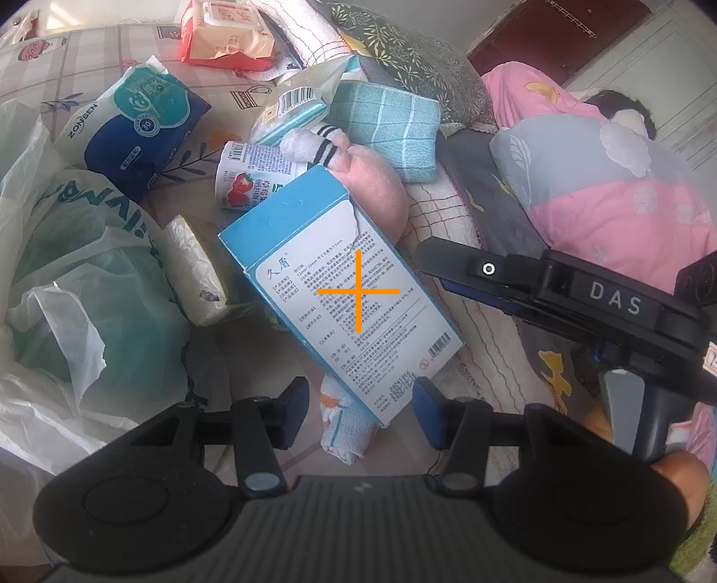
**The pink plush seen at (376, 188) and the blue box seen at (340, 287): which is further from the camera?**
pink plush

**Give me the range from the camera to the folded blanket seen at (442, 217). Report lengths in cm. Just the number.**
28.2

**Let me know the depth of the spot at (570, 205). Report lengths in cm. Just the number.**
40.6

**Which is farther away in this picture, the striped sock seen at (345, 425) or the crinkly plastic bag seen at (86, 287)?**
striped sock

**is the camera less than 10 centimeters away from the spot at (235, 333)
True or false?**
false

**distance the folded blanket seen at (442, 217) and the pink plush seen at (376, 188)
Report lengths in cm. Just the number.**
9.0

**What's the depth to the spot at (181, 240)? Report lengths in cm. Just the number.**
14.1

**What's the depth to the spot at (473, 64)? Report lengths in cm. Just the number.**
216.3

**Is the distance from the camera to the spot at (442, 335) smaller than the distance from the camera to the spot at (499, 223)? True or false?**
true

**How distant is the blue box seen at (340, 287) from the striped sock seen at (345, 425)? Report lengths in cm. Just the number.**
8.0

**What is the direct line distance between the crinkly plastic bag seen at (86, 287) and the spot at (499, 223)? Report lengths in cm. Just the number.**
44.3

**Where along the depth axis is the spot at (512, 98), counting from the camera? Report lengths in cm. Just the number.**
55.9

